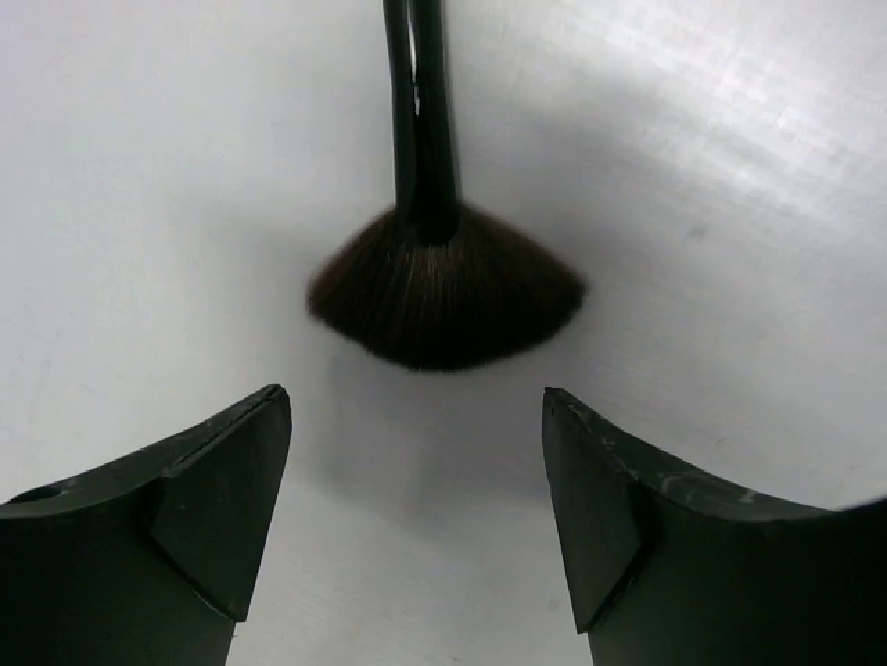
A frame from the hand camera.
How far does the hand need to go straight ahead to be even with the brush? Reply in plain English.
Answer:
Along the gripper's pointing direction, the brush lies ahead of the fingertips by 2.6 cm.
